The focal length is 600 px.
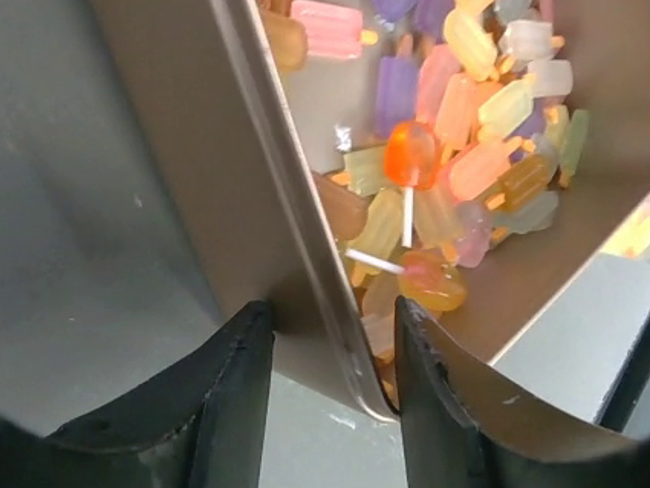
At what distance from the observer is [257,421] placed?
0.124 meters

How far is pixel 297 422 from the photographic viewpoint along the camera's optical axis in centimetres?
19.7

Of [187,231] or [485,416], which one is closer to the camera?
[485,416]

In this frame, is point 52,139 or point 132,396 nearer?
point 132,396

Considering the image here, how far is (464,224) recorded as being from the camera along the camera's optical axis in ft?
0.685

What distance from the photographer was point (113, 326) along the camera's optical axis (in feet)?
0.498

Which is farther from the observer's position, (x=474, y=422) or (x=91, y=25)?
(x=91, y=25)

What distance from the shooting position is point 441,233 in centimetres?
20.3

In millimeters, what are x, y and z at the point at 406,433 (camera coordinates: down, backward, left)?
(40, -125, -17)

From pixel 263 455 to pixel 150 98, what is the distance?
115 millimetres

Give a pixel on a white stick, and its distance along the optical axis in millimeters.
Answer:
(409, 216), 198 millimeters

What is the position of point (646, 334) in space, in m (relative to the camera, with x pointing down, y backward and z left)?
(0.061, -0.400, -0.217)

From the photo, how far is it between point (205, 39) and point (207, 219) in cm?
4.9

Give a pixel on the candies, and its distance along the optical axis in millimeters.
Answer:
(474,146), 218 millimeters

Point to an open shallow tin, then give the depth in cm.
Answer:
(243, 176), 11.9 cm

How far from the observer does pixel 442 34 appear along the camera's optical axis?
21.0 centimetres

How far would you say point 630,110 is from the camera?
0.788 feet

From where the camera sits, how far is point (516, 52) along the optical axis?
0.227m

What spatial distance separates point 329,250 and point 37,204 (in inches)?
2.76

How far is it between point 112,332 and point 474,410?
4.04 inches
